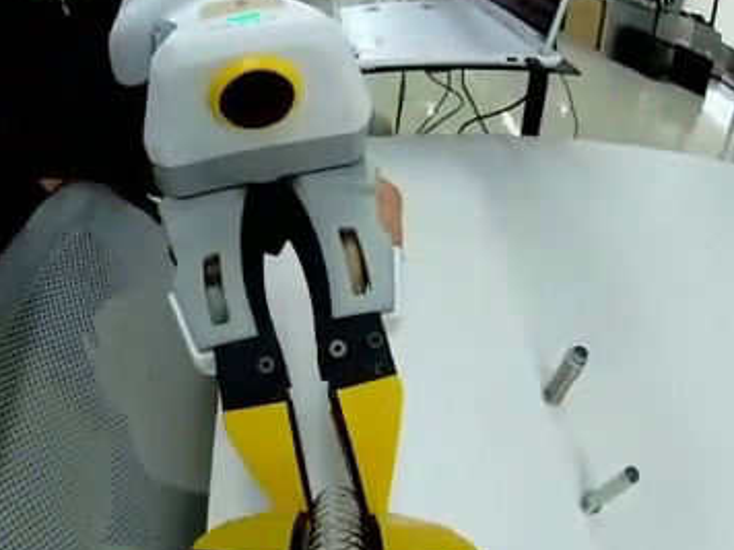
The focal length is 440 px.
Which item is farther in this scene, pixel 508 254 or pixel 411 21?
pixel 411 21

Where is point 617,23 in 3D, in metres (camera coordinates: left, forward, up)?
(-2.698, 3.536, 2.742)

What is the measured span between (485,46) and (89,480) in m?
0.58

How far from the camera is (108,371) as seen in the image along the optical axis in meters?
0.24

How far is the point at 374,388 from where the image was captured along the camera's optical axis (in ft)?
0.44

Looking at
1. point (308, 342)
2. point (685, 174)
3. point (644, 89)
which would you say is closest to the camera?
point (308, 342)

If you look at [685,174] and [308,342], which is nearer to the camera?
[308,342]

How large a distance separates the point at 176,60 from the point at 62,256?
0.630 ft

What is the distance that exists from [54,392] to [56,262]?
0.08m

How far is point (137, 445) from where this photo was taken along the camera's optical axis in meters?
0.24

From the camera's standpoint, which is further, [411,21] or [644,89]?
[644,89]

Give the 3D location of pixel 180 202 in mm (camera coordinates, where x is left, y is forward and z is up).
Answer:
(69, 152, 28)

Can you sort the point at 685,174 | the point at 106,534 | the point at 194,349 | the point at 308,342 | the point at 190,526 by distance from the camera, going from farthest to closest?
the point at 685,174 > the point at 308,342 > the point at 190,526 > the point at 106,534 > the point at 194,349

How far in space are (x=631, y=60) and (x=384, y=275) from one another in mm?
5121

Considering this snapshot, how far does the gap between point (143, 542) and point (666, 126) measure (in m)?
3.80

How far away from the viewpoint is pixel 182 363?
30.6 cm

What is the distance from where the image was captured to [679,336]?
1.115 feet

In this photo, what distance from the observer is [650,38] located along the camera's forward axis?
11.289 ft

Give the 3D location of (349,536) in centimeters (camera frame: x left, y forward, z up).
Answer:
(0.4, 10.5, -7.2)

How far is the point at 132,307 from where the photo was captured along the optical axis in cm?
27.6

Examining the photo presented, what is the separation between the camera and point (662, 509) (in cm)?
22.9

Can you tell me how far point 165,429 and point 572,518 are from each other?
0.29m

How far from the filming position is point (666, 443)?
0.871 feet
